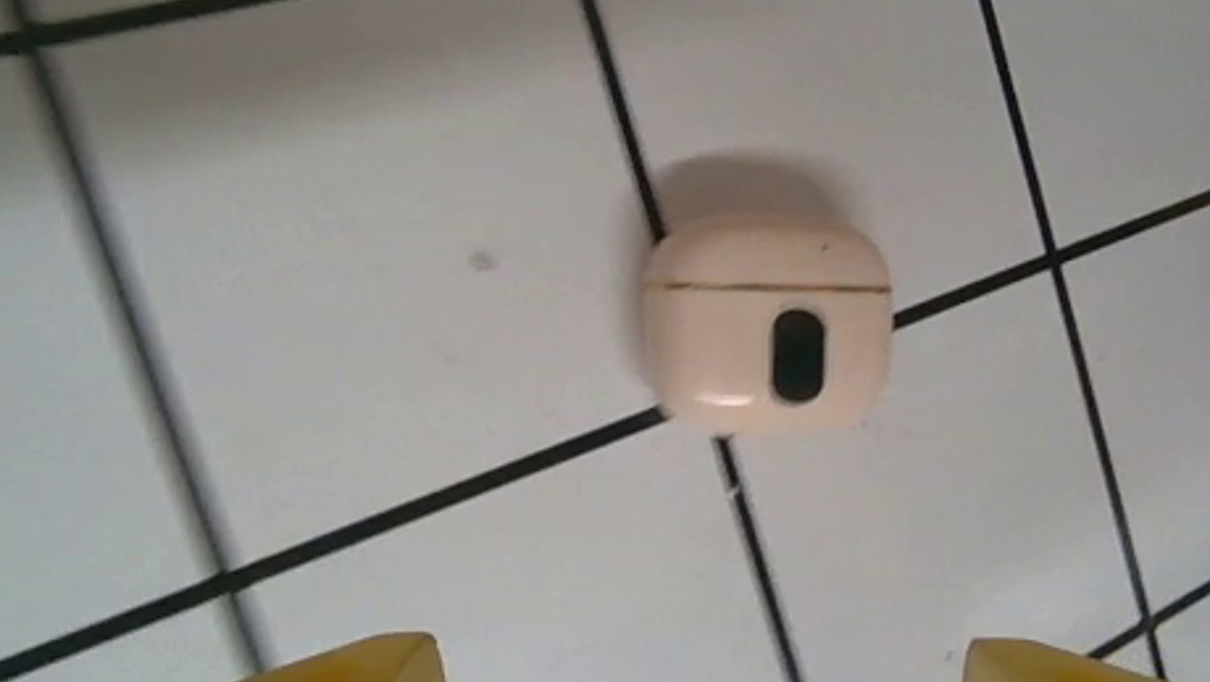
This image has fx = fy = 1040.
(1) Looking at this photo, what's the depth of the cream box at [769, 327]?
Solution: 20.3 cm
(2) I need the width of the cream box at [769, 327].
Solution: 5.3 cm
